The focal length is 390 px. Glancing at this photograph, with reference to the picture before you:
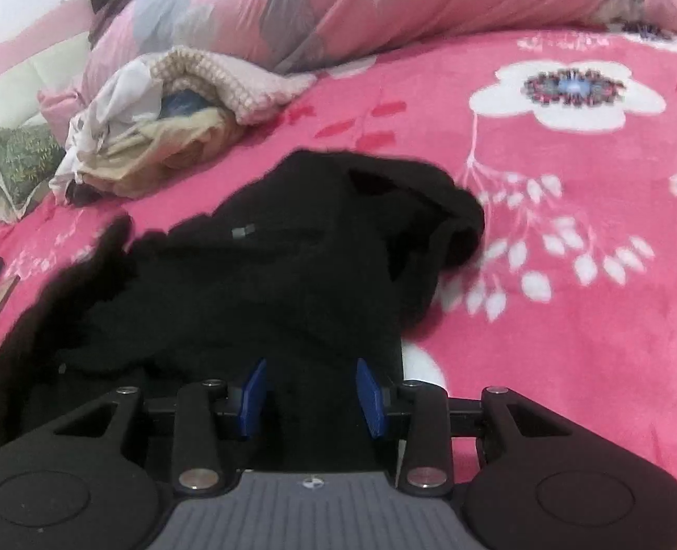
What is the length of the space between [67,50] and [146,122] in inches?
37.60

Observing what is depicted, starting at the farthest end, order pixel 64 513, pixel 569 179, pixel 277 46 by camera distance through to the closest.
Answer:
1. pixel 277 46
2. pixel 569 179
3. pixel 64 513

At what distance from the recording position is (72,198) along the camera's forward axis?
0.59 m

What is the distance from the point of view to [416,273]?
0.18 metres

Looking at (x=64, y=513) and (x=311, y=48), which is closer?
(x=64, y=513)

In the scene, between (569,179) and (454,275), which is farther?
(569,179)

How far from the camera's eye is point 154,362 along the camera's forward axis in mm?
175

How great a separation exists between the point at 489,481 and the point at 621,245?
0.19 meters

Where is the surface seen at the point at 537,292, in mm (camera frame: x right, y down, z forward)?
(102, 9, 181)

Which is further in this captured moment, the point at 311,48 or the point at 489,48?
the point at 311,48

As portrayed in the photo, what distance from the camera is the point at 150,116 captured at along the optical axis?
472 millimetres

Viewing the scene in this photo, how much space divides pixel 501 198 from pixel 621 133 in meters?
0.17

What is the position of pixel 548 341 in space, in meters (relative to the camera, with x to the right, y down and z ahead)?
(0.096, 0.030, 0.159)

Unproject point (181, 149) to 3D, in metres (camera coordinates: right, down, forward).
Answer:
(-0.207, -0.168, 0.471)

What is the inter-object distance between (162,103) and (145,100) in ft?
0.09

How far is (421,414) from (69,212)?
2.439 ft

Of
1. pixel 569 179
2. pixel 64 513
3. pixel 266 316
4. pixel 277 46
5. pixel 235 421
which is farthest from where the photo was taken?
pixel 277 46

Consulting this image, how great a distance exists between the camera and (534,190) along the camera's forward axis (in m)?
0.24

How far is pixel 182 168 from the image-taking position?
53.1 centimetres

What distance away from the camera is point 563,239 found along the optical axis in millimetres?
200

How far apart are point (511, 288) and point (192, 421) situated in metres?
0.17

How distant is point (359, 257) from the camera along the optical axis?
0.588 ft

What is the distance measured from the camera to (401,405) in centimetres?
9.6
